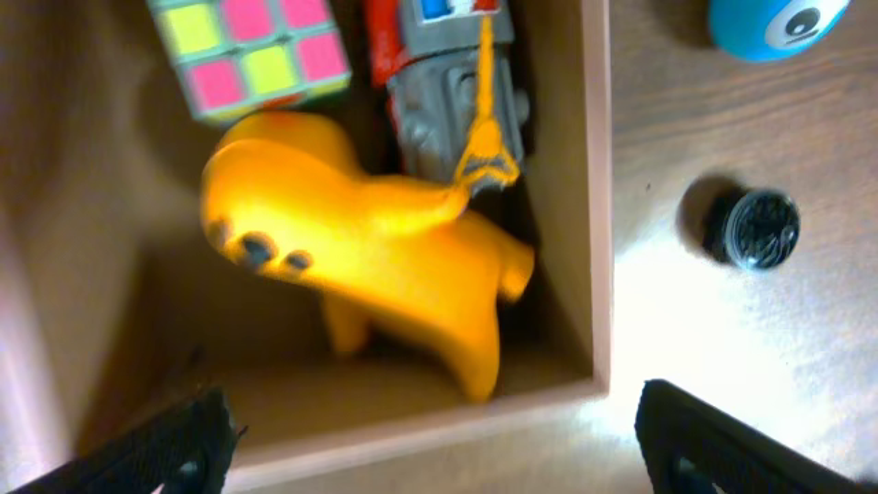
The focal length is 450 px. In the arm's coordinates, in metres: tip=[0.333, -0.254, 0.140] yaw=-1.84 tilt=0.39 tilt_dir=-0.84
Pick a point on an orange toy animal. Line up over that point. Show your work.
Orange toy animal: at (376, 239)
Where the gripper would land: (394, 305)
Error right in the image ~ -0.006 m
Error up in the image ~ 0.027 m
Image right, in the arm's axes = (cos(yaw), sin(yaw)) = (cos(-1.84), sin(-1.84)) = (-0.266, -0.964)
Image up, in the arm's axes = (-sin(yaw), cos(yaw)) = (0.964, -0.266)
Move = error right * image right + error up * image up = -0.006 * (-0.266, -0.964) + 0.027 * (0.964, -0.266) = (0.028, -0.001) m
Target = tip + move = (0.333, -0.254) + (0.028, -0.001) = (0.361, -0.255) m
Length of the move = sqrt(0.028**2 + (-0.001)**2) = 0.028 m
Lined up before moving (within 0.02 m)? 0.028 >= 0.02, so no
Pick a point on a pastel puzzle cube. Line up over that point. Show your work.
Pastel puzzle cube: at (257, 55)
Where the gripper would land: (394, 305)
Error right in the image ~ -0.049 m
Error up in the image ~ 0.095 m
Image right, in the arm's axes = (cos(yaw), sin(yaw)) = (cos(-1.84), sin(-1.84)) = (-0.266, -0.964)
Image up, in the arm's axes = (-sin(yaw), cos(yaw)) = (0.964, -0.266)
Move = error right * image right + error up * image up = -0.049 * (-0.266, -0.964) + 0.095 * (0.964, -0.266) = (0.105, 0.022) m
Target = tip + move = (0.333, -0.254) + (0.105, 0.022) = (0.438, -0.232) m
Length of the move = sqrt(0.105**2 + 0.022**2) = 0.107 m
Lined up before moving (within 0.02 m)? 0.107 >= 0.02, so no
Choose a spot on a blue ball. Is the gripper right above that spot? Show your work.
Blue ball: at (763, 29)
Where the gripper would land: (394, 305)
Error right in the image ~ 0.189 m
Error up in the image ~ 0.128 m
Image right, in the arm's axes = (cos(yaw), sin(yaw)) = (cos(-1.84), sin(-1.84)) = (-0.266, -0.964)
Image up, in the arm's axes = (-sin(yaw), cos(yaw)) = (0.964, -0.266)
Move = error right * image right + error up * image up = 0.189 * (-0.266, -0.964) + 0.128 * (0.964, -0.266) = (0.073, -0.216) m
Target = tip + move = (0.333, -0.254) + (0.073, -0.216) = (0.406, -0.470) m
Length of the move = sqrt(0.073**2 + (-0.216)**2) = 0.228 m
Lined up (within 0.02 m)? 0.228 >= 0.02, so no
